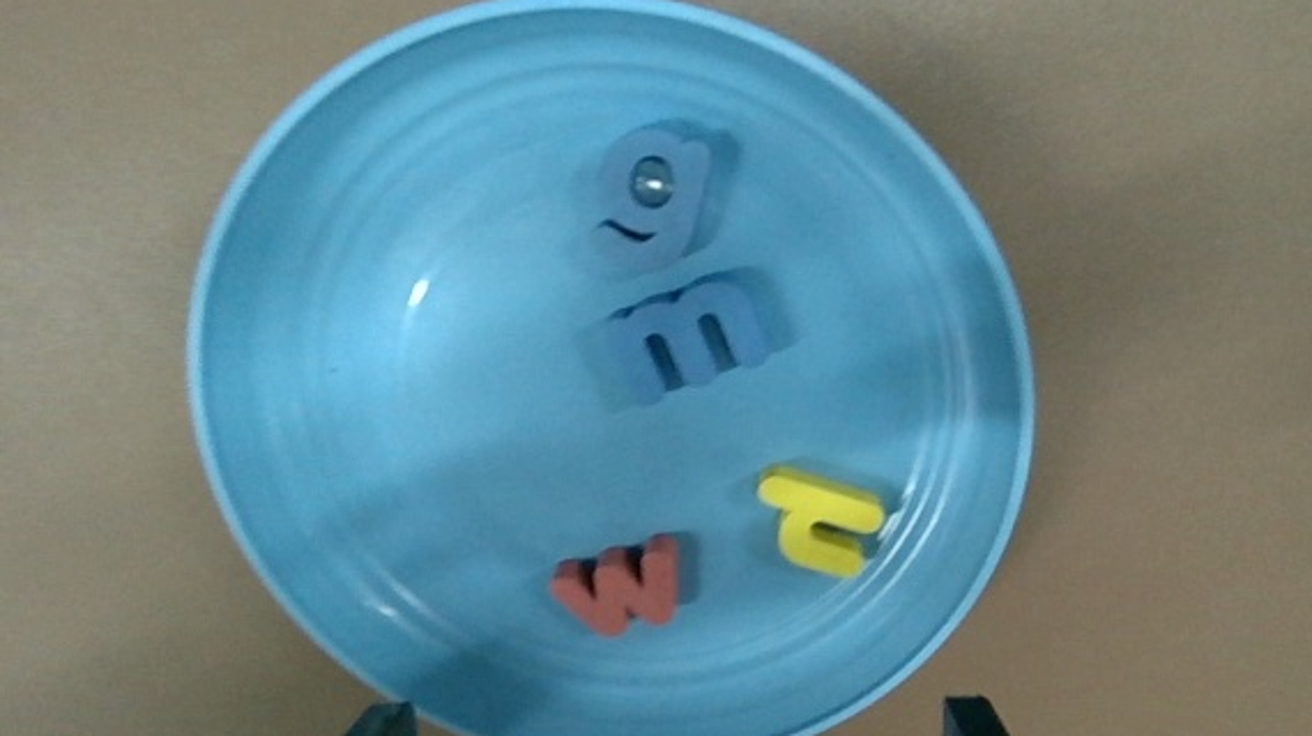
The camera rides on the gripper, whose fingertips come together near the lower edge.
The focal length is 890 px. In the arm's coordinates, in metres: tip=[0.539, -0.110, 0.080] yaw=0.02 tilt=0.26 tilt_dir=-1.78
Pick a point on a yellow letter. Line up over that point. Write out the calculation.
Yellow letter: at (820, 516)
Going straight down, the gripper lands at: (713, 509)
Error right in the picture: about 0.028 m
Error up in the picture: about 0.001 m
Picture right, in the arm's axes = (cos(yaw), sin(yaw)) = (cos(0.02), sin(0.02)) = (1.000, 0.020)
Picture up, in the arm's axes = (-sin(yaw), cos(yaw)) = (-0.020, 1.000)
Move = error right * picture right + error up * picture up = 0.028 * (1.000, 0.020) + 0.001 * (-0.020, 1.000) = (0.028, 0.002) m
Target = tip + move = (0.539, -0.110) + (0.028, 0.002) = (0.567, -0.108) m
Length of the move = sqrt(0.028^2 + 0.002^2) = 0.028 m
Lined up to begin with (within 0.02 m)? 0.028 >= 0.02, so no
